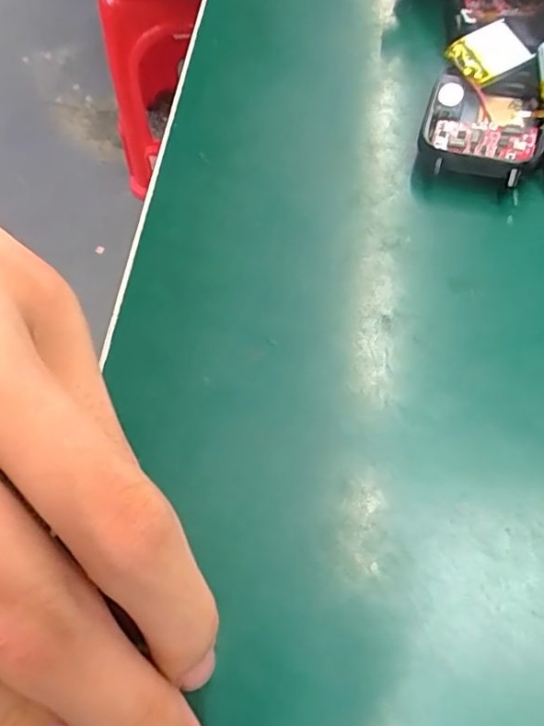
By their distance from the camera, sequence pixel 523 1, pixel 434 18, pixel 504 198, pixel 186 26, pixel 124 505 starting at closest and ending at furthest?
pixel 124 505, pixel 504 198, pixel 523 1, pixel 434 18, pixel 186 26

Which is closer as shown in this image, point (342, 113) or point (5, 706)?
point (5, 706)

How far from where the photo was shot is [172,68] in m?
1.132

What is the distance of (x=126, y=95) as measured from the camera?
88.0cm

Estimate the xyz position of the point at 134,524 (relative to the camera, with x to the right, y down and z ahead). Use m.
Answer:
(-0.021, 0.024, 0.082)

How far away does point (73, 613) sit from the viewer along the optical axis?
0.273ft

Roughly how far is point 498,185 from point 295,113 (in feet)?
0.236

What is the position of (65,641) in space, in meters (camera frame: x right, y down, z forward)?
(-0.032, 0.043, 0.083)

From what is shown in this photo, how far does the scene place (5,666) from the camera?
8.0cm

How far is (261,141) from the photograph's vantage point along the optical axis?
187 mm

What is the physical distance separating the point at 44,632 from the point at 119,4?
3.019 ft

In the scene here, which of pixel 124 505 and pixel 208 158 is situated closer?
pixel 124 505

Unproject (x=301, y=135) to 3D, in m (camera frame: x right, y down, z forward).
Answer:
(0.010, -0.077, 0.183)

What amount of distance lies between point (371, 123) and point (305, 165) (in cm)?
2.7

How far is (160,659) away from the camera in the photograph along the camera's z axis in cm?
9.6

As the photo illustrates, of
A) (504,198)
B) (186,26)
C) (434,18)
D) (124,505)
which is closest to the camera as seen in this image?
(124,505)

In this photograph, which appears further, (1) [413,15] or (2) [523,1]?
(1) [413,15]

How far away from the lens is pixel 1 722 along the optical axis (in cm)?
9.3

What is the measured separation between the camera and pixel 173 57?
1085 millimetres

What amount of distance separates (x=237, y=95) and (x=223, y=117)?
0.045 feet

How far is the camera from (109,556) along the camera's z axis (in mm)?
79

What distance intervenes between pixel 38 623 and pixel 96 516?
0.019 metres

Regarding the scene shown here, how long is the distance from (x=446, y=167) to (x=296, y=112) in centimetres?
5.6
